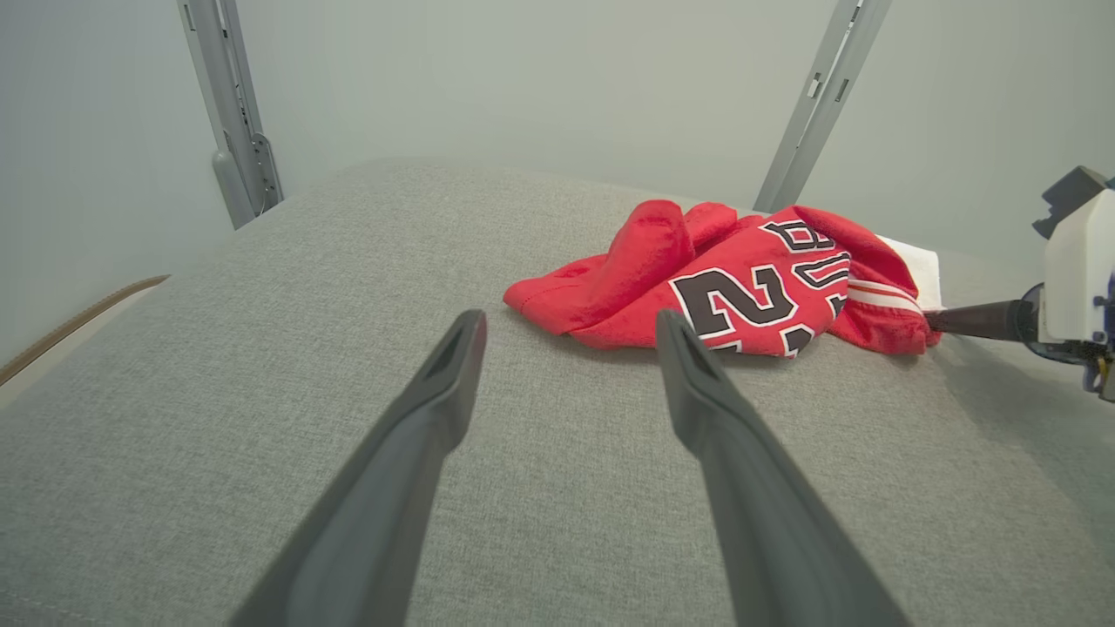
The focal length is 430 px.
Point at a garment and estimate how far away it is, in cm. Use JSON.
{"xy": [780, 277], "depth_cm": 27.7}
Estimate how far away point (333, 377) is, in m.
0.228
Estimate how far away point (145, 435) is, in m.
0.194
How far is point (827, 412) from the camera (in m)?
0.247
